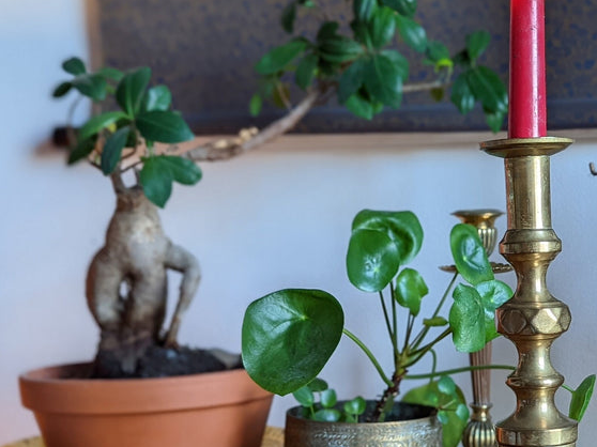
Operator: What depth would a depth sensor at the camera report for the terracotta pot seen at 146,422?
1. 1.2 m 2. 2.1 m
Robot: 1.
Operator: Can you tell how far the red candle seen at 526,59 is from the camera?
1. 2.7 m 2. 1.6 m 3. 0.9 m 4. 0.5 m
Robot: 3.
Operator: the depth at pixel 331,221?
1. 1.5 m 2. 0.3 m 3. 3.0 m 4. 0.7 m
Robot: 1.
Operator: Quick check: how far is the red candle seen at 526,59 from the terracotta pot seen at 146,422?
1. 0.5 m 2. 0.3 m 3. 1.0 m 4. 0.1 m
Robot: 1.
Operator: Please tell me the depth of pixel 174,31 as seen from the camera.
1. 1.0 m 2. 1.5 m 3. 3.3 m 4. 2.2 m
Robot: 2.
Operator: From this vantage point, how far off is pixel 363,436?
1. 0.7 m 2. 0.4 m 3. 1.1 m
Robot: 3.
